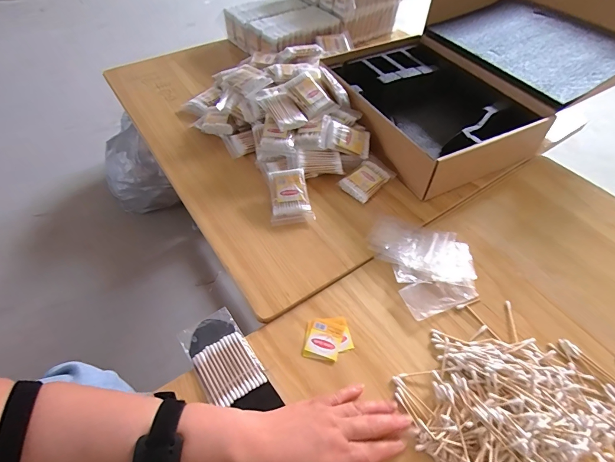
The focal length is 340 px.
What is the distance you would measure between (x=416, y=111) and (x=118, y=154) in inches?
36.79

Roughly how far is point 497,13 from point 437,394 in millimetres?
838

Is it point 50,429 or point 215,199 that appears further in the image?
point 215,199

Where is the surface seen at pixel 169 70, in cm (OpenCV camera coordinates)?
(-33.1, -38.4, 81.3)

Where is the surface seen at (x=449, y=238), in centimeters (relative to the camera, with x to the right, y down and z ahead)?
(20.8, 1.2, 50.0)

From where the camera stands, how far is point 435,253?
47.6 cm

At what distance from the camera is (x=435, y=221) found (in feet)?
1.75

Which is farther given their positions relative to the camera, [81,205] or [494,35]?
[81,205]

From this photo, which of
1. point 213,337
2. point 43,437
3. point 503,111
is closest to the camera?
point 43,437

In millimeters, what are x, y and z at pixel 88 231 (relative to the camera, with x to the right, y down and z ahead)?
(-780, 1, 1213)

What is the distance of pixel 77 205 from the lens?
1.25 m

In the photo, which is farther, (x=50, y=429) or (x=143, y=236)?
(x=143, y=236)

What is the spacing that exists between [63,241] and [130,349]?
1.612ft

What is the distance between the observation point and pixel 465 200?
565 millimetres

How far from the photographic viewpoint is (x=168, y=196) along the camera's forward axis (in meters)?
1.17

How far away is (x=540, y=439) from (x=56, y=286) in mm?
1225

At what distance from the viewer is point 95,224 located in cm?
121.3

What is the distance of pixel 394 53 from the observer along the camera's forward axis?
2.476 feet

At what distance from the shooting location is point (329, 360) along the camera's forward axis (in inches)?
15.79

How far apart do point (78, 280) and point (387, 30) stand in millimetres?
1206

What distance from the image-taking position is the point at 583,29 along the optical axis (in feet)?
2.31

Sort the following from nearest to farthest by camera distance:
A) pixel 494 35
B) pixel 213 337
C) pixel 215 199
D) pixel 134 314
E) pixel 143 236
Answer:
1. pixel 213 337
2. pixel 215 199
3. pixel 494 35
4. pixel 134 314
5. pixel 143 236

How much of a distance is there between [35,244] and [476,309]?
4.576 feet
